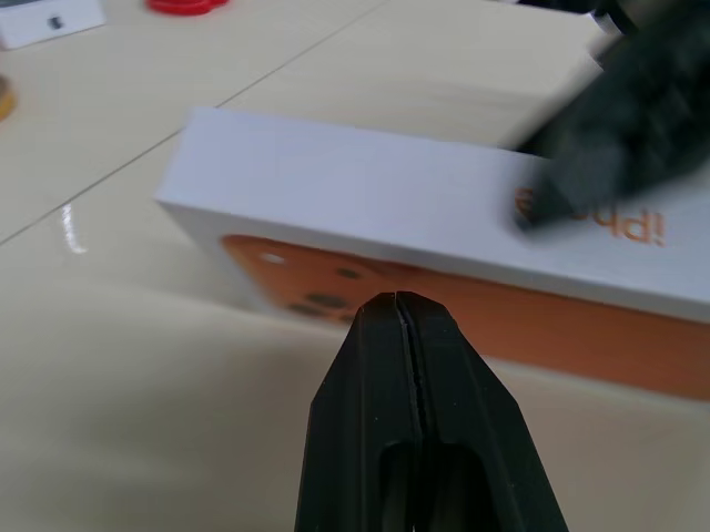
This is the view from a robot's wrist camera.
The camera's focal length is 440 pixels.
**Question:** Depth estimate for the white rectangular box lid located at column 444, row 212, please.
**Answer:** 3.8 inches

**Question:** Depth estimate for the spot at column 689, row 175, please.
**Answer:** 3.5 inches

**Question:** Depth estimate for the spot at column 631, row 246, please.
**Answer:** 3.7 inches

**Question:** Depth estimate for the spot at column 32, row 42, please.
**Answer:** 14.6 inches

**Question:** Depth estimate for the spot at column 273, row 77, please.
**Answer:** 13.5 inches

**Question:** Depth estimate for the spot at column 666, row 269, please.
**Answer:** 3.7 inches

